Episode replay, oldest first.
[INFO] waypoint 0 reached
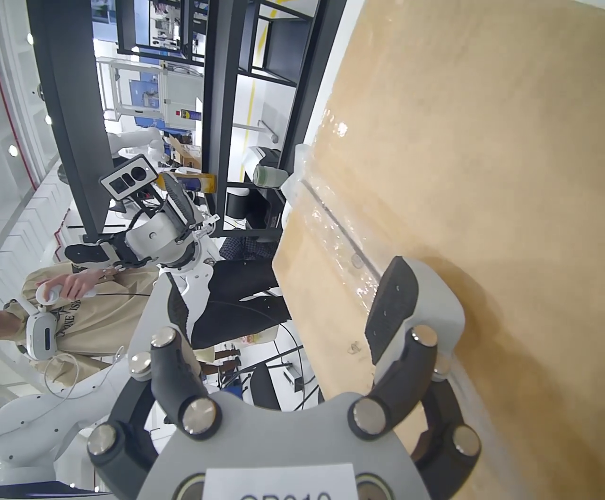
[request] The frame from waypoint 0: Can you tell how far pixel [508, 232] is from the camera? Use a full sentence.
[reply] The camera sees pixel [508, 232] at a depth of 7.3 cm.
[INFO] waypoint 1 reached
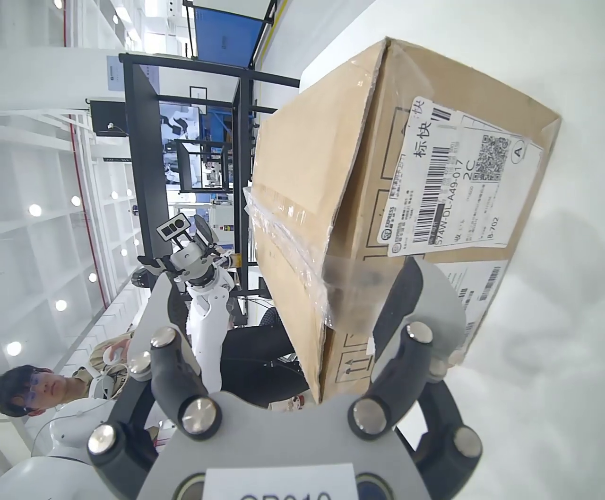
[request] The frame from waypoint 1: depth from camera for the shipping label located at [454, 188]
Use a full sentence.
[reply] The depth at the shipping label located at [454, 188] is 13.7 cm.
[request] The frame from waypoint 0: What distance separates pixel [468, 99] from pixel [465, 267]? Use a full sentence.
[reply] As the crow flies, pixel [468, 99] to pixel [465, 267] is 6.3 cm.
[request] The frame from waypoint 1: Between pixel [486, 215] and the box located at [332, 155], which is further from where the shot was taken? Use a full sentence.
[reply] Seen from the camera, of the box located at [332, 155] and pixel [486, 215] the further one is pixel [486, 215].
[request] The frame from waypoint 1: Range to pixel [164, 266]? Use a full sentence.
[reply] The distance from the camera to pixel [164, 266] is 39.9 cm.
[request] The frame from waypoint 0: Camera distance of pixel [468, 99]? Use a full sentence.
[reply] The depth of pixel [468, 99] is 7.8 cm.
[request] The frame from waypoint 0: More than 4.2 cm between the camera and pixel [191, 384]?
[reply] Yes
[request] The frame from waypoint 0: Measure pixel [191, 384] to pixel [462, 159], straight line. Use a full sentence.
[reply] The Euclidean distance from pixel [191, 384] to pixel [462, 159] measures 12.0 cm.
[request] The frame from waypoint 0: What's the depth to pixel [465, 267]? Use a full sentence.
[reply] The depth of pixel [465, 267] is 8.6 cm.
